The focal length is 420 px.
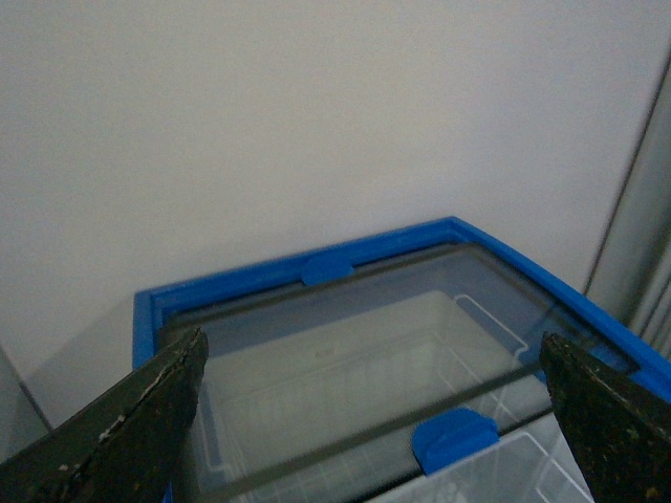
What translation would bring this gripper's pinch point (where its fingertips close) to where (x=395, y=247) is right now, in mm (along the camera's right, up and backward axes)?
(86, 36, -552)

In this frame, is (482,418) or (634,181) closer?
(482,418)

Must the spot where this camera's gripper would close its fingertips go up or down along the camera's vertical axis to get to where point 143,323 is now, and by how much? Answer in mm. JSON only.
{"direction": "down", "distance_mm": 56}

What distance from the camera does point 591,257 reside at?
100.5 cm

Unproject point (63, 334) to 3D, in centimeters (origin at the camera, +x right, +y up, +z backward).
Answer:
(-34.7, -9.9, -52.9)

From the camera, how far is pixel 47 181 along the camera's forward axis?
0.449 m

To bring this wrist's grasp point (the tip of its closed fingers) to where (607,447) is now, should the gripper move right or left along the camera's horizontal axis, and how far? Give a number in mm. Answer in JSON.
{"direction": "right", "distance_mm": 43}

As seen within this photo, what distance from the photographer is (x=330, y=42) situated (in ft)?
1.686

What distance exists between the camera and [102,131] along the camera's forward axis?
0.452 metres

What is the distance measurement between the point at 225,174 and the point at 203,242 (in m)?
0.098

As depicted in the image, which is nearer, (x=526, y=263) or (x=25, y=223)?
(x=25, y=223)

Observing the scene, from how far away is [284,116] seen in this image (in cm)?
53.2

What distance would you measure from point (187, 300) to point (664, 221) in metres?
0.988

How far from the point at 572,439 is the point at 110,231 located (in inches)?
20.71

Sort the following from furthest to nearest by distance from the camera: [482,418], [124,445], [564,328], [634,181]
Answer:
[634,181] → [564,328] → [482,418] → [124,445]

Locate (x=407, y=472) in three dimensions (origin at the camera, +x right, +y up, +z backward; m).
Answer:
(0.062, -0.184, -0.355)

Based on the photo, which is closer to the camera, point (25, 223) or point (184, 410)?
point (184, 410)

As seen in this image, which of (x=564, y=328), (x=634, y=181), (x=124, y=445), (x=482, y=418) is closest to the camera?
(x=124, y=445)

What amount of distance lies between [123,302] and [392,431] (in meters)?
0.382

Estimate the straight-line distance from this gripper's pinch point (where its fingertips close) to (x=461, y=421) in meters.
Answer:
0.319

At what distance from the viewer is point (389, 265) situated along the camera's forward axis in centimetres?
61.1

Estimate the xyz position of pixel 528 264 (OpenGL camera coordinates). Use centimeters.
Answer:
(27.5, -1.1, -59.0)

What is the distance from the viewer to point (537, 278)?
0.570m

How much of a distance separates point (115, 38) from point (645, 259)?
1.108m

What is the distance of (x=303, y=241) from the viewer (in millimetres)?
632

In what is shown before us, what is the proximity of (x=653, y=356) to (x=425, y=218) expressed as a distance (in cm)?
37.3

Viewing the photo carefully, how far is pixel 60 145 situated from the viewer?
0.440 meters
